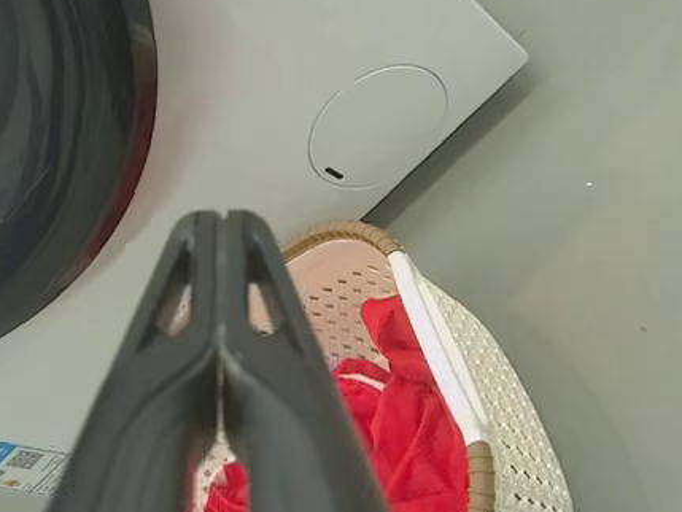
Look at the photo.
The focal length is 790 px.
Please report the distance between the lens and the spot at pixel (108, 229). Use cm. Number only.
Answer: 49.1
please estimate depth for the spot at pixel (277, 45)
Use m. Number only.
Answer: 0.487
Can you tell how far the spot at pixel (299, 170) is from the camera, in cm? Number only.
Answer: 56.2
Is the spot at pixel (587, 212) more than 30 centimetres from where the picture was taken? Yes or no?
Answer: Yes.
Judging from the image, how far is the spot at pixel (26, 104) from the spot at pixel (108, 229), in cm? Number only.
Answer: 9.9
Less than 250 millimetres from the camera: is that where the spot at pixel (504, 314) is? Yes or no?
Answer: No.
